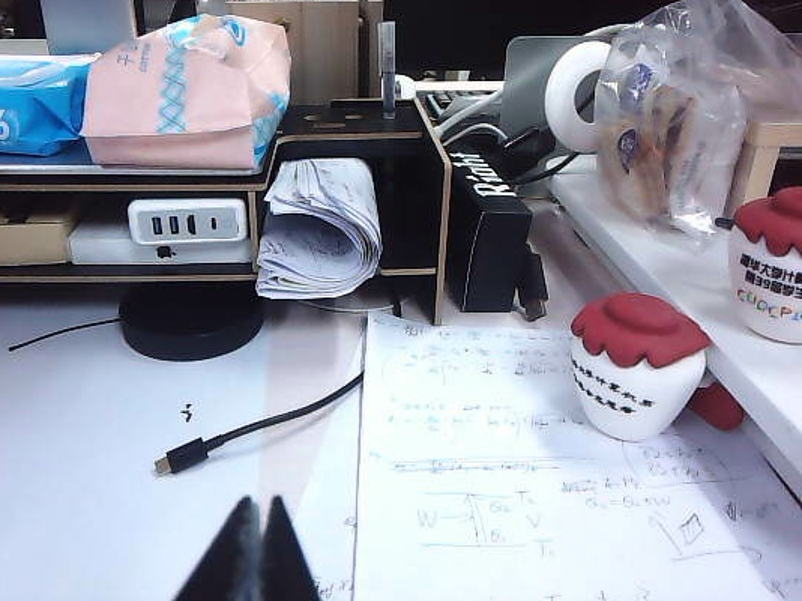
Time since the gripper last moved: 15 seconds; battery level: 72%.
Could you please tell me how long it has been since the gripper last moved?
15 seconds

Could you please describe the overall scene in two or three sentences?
This is a cluttered desk with a dark-edged wooden organizer at the back holding tissue-style packages, a white hub and a bundle of folded papers. Sheets of handwritten notes and diagrams lie on the desk, with a black cable beside them and a white, jar-like object with a red top resting on them. On the right, a raised white surface holds a similar red-topped object and a clear plastic bag with something brownish inside.

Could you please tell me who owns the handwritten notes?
I'm sorry, but the photo doesn't show who owns them.

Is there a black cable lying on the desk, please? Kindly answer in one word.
Yes

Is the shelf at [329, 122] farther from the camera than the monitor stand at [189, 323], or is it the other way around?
The shelf

